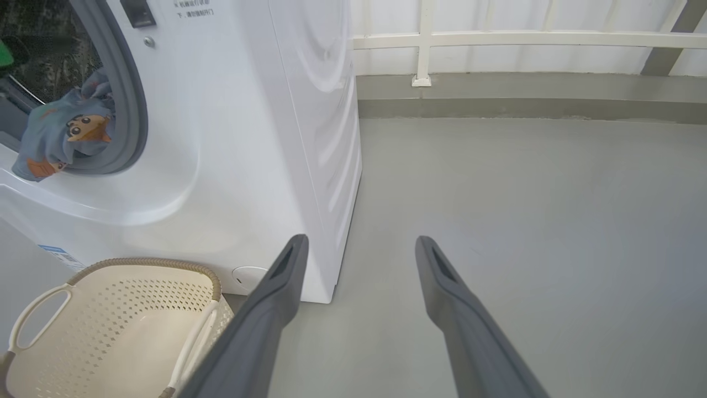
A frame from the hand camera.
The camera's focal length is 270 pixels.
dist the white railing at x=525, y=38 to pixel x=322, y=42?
797 mm
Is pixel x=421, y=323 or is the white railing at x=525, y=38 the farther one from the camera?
The white railing at x=525, y=38
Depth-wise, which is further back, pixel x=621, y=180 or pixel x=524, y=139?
Pixel x=524, y=139
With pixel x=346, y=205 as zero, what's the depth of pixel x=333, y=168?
-111 mm
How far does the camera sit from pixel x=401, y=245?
545 mm
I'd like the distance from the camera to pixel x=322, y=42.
331 mm
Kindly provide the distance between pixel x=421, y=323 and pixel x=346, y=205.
245 mm
